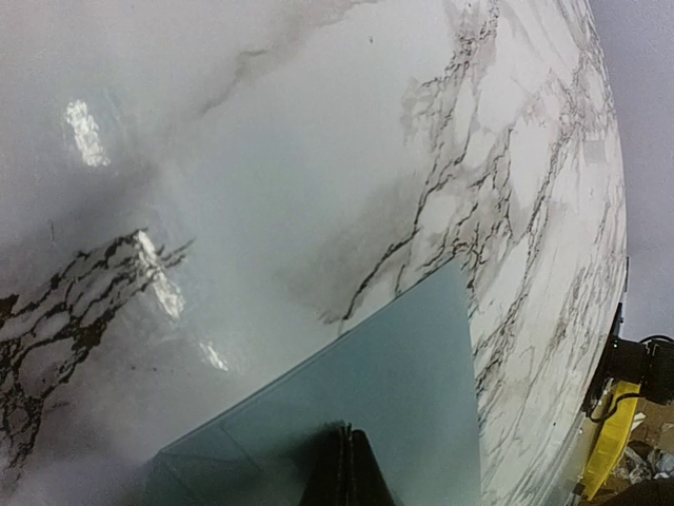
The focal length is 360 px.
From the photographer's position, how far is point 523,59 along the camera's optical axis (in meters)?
0.158

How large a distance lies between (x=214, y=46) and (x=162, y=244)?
0.143ft

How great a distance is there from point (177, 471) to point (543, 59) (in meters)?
0.269

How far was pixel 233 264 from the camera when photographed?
73mm

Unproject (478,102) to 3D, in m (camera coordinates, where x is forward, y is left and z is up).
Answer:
(0.127, -0.055, 0.064)

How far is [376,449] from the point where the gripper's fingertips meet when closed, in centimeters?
2.2

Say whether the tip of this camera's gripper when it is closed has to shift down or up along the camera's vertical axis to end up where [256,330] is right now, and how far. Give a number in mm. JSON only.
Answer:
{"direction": "up", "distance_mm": 37}

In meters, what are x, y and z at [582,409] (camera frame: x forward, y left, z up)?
(0.368, -0.315, -0.196)

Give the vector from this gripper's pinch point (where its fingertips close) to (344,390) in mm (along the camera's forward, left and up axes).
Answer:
(4, 1, 16)

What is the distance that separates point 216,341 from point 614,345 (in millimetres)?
557

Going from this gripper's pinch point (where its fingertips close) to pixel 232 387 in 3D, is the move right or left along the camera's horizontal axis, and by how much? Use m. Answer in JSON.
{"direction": "left", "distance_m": 0.026}

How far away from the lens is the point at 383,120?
0.096 m

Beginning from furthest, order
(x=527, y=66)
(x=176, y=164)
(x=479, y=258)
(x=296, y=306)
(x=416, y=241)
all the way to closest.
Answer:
(x=527, y=66) > (x=479, y=258) > (x=416, y=241) > (x=296, y=306) > (x=176, y=164)

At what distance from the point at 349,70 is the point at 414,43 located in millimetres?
34

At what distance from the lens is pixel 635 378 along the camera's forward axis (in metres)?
0.371

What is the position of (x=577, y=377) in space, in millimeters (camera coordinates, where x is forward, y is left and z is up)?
(299, -242, -121)

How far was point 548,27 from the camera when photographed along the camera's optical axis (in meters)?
0.187

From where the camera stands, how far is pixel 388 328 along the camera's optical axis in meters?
0.105

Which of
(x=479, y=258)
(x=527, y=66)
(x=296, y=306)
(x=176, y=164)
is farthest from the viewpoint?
(x=527, y=66)

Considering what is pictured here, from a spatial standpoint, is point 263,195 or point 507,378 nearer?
point 263,195

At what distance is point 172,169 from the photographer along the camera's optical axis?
0.063 meters

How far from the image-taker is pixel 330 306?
9.1 cm

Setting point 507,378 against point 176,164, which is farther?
point 507,378

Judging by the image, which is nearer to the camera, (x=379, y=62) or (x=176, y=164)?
(x=176, y=164)

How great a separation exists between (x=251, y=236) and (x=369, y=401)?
62 mm

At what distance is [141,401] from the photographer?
6.2cm
